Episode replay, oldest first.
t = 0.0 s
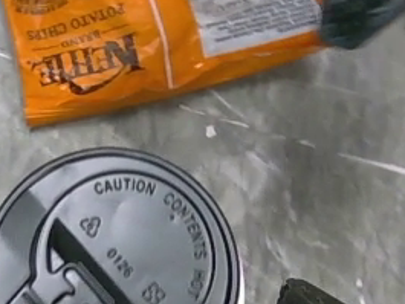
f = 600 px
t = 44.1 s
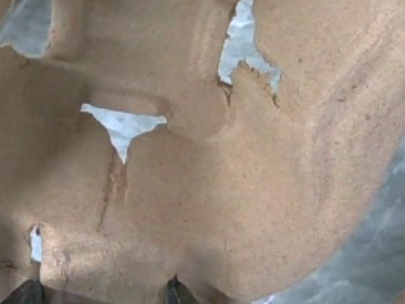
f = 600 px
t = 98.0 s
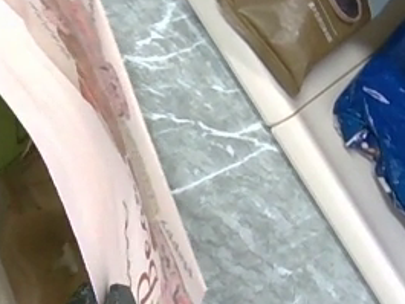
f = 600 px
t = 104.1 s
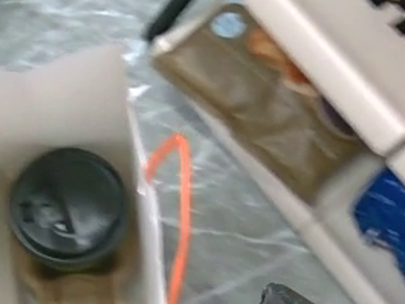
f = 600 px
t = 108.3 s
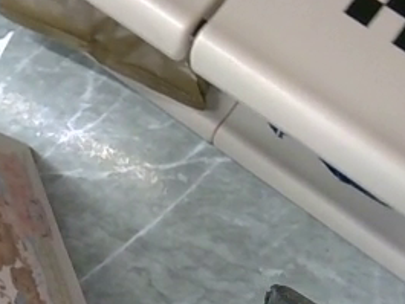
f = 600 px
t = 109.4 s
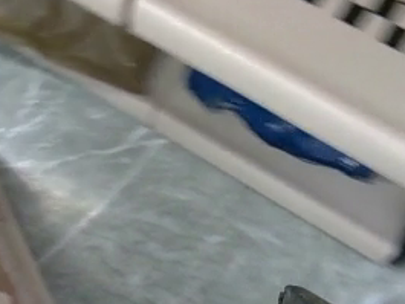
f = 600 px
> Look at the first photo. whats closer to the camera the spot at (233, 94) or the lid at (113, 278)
the lid at (113, 278)
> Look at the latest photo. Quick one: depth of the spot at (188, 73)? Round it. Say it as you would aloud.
fifty-two centimetres
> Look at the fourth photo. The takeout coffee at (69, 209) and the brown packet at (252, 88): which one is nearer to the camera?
the takeout coffee
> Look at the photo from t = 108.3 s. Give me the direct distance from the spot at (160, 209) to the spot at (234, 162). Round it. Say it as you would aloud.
seven centimetres
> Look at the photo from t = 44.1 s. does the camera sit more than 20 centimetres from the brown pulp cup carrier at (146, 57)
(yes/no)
no
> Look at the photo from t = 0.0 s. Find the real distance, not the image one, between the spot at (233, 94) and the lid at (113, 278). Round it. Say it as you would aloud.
seventeen centimetres
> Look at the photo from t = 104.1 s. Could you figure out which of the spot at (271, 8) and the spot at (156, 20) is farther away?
the spot at (156, 20)
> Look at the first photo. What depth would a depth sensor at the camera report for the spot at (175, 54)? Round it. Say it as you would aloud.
thirty-two centimetres
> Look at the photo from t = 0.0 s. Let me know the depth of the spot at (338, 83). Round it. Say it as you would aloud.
thirty-six centimetres
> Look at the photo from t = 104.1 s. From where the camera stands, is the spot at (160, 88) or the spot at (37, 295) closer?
the spot at (37, 295)
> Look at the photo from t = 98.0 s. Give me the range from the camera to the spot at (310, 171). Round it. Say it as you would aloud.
forty-nine centimetres
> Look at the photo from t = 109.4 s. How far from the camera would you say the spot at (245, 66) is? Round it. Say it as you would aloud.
thirty-two centimetres
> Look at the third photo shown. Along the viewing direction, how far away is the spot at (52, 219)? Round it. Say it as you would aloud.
thirty-eight centimetres
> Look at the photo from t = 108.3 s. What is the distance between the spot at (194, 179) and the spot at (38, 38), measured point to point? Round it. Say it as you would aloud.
nineteen centimetres
